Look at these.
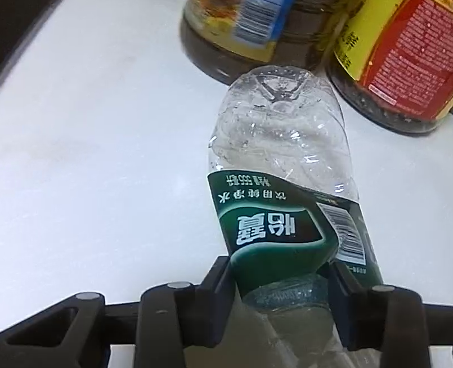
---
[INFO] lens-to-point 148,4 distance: 33 centimetres
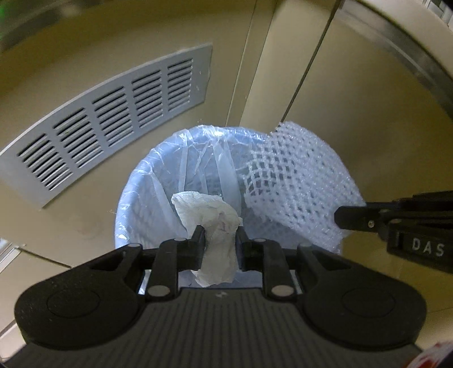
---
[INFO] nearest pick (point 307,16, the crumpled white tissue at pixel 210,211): The crumpled white tissue at pixel 210,211
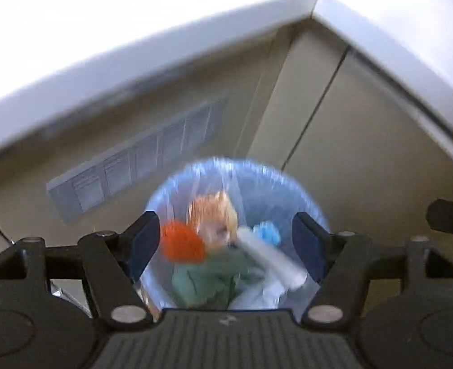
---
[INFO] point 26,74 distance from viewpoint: 16 centimetres
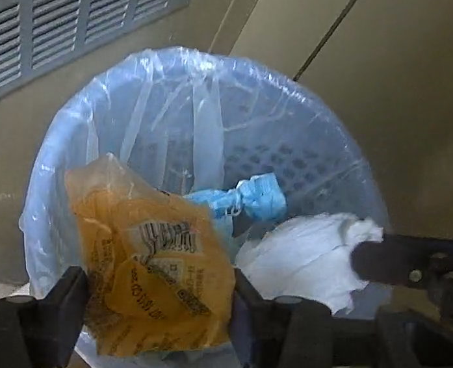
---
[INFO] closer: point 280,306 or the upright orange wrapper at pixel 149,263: Point 280,306
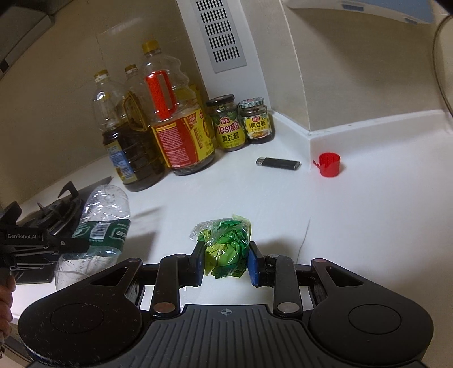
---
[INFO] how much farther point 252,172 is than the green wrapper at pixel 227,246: 25 centimetres
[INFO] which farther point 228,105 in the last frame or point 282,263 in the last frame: Point 228,105 in the last frame
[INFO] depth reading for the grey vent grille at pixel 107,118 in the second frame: 16 centimetres
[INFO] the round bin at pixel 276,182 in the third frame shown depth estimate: 46 centimetres
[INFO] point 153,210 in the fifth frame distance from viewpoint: 37 centimetres
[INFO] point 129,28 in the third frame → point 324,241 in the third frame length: 18 centimetres
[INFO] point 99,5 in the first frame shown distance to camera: 31 centimetres
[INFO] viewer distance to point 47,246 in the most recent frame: 15 centimetres
